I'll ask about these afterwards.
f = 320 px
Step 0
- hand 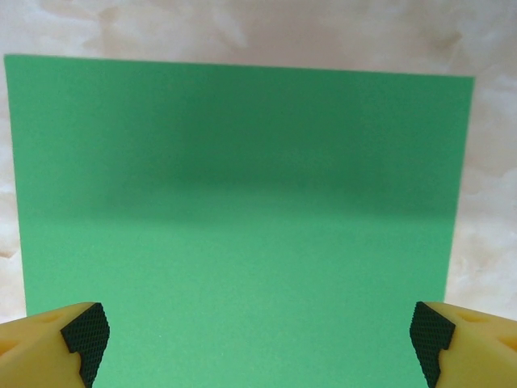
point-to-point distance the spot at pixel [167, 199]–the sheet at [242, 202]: 3.2 cm.
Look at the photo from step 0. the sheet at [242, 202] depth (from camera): 13.7 cm.
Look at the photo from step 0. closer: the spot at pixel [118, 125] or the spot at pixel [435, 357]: The spot at pixel [435, 357].
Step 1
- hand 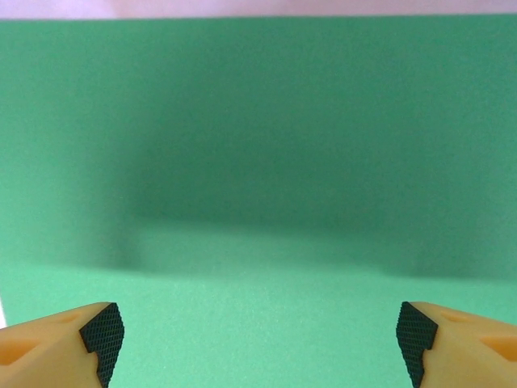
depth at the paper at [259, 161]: 10.1 cm.
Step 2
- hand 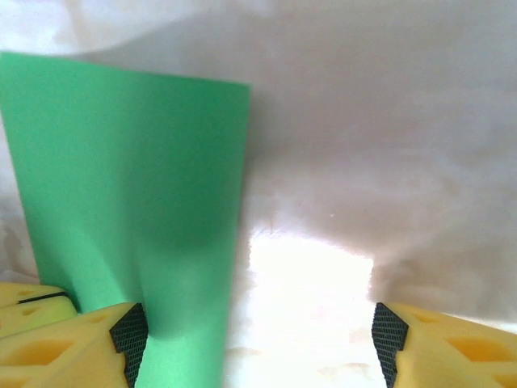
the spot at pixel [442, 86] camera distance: 7.5 cm.
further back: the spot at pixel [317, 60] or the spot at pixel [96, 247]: The spot at pixel [96, 247].
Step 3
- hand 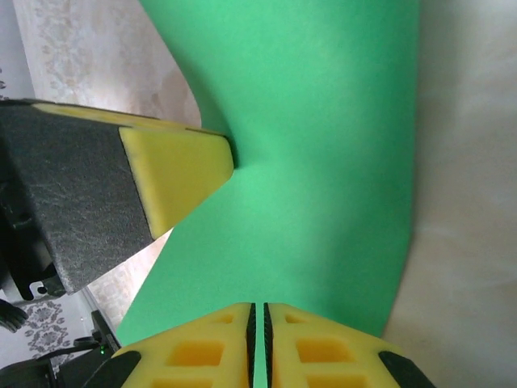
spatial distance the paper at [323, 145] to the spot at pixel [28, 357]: 81.3 cm.
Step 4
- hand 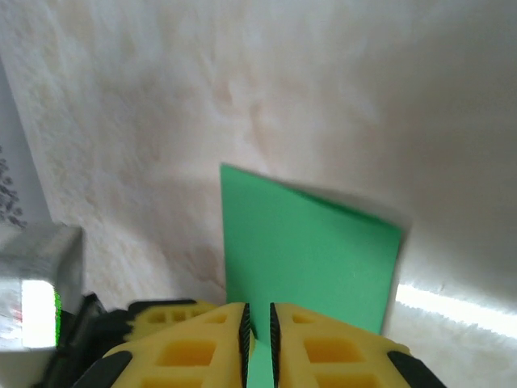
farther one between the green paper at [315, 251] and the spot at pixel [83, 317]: The spot at pixel [83, 317].
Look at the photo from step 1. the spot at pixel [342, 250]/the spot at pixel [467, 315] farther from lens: The spot at pixel [342, 250].
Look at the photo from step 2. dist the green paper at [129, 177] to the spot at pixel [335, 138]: 6.5 cm.
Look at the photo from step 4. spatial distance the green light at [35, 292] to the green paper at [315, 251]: 11.5 cm.
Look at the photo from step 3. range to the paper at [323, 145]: 8.8 cm.
